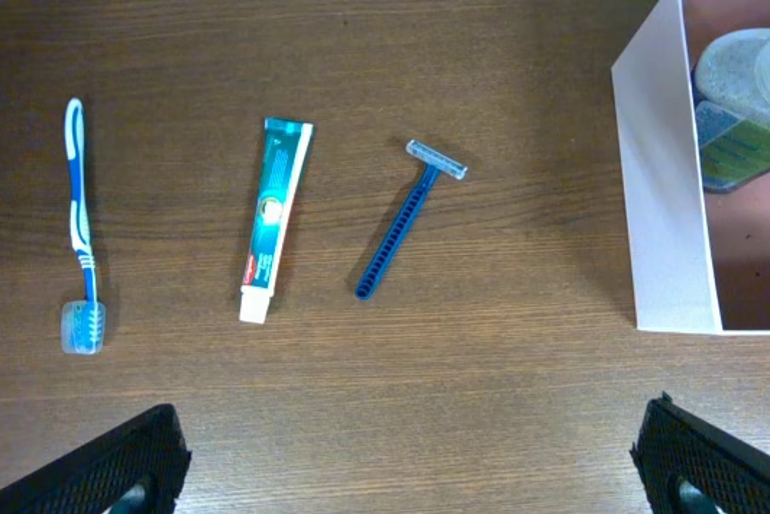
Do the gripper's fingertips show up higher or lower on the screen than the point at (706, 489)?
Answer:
higher
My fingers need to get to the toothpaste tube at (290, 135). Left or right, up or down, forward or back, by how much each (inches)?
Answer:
left by 3.5 inches, up by 0.2 inches and forward by 10.7 inches
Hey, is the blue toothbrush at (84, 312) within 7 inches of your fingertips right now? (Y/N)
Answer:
N
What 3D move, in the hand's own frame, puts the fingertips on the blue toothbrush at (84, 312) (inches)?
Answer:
left by 8.9 inches, down by 3.9 inches and forward by 7.9 inches
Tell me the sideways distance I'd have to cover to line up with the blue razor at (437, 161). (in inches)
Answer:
right by 0.6 inches
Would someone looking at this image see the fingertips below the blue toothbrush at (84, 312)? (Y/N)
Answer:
Y
